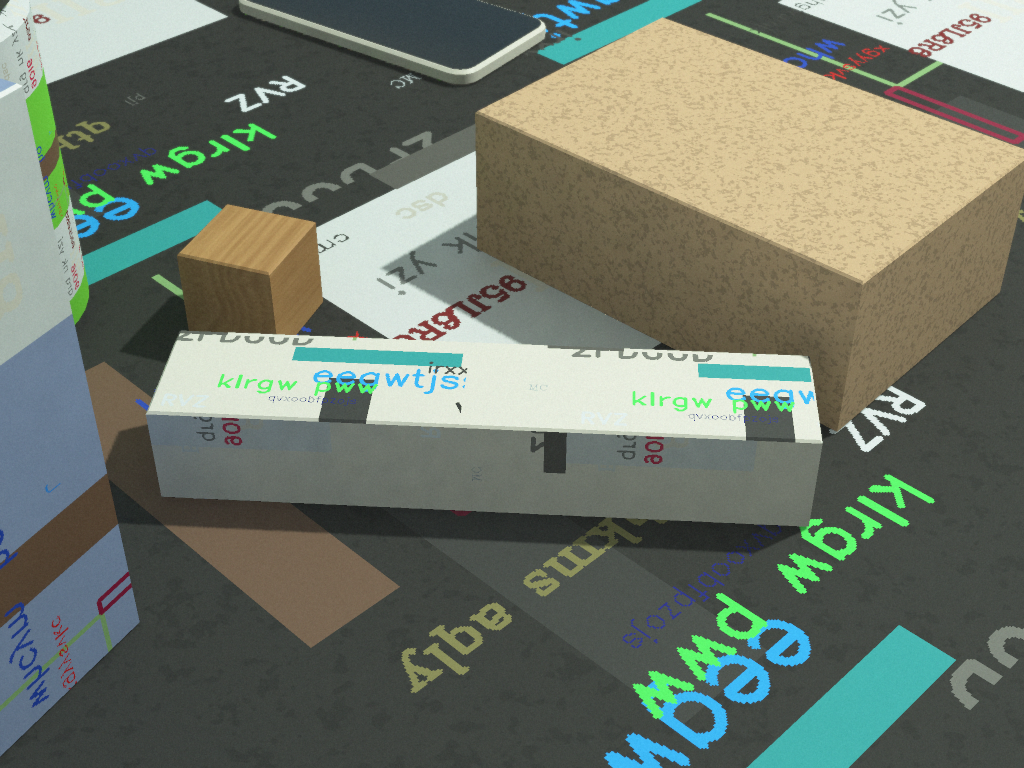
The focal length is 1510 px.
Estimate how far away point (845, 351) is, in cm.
49.9
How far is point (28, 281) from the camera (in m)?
0.362
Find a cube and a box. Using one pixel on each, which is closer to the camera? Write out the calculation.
Cube: at (251, 273), depth ≈ 53.3 cm
Box: at (488, 427), depth ≈ 46.5 cm
Depths: 46.5 < 53.3
Closer to the camera: box
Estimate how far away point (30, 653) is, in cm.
40.8
